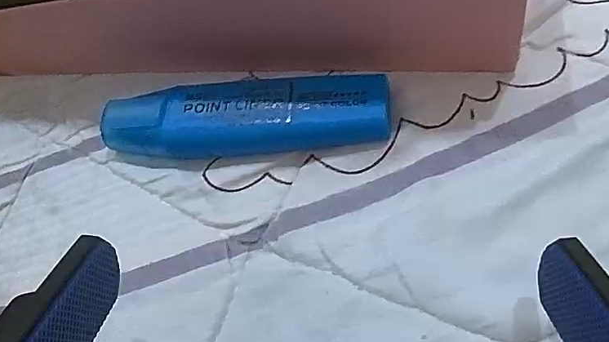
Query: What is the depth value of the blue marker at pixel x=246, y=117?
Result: roughly 160 mm
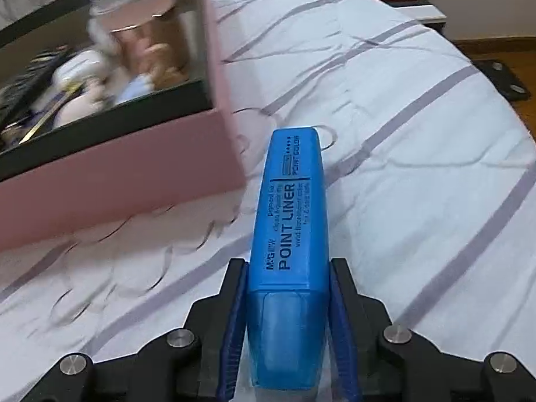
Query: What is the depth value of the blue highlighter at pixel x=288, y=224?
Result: roughly 118 mm
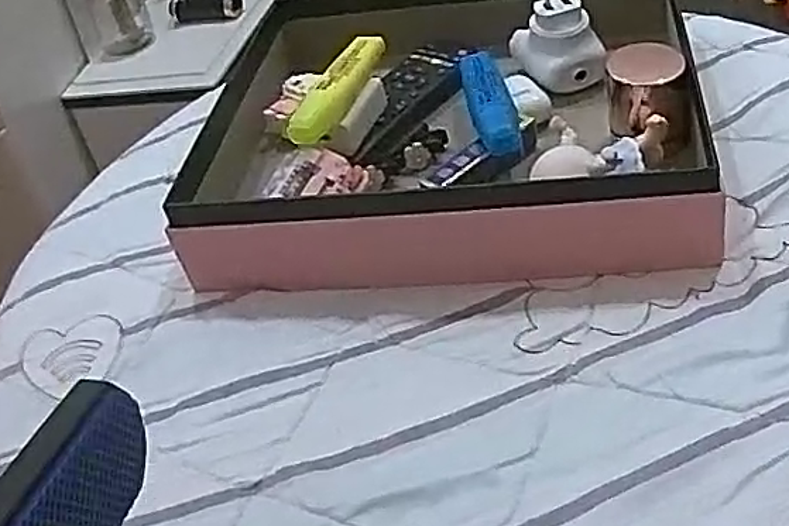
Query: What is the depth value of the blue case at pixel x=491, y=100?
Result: roughly 502 mm
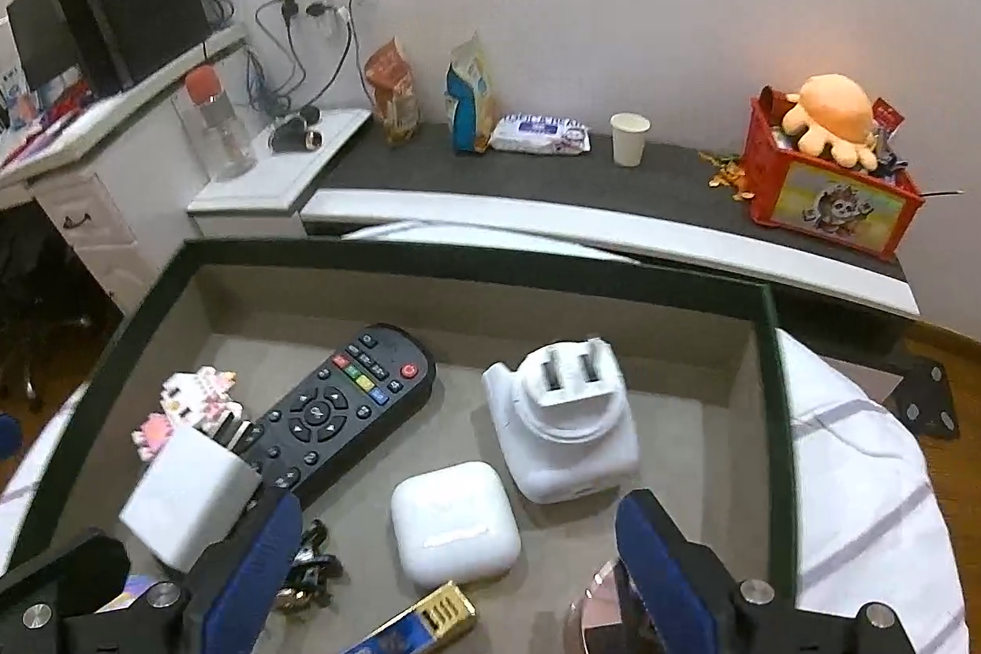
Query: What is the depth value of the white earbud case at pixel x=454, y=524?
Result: roughly 163 mm
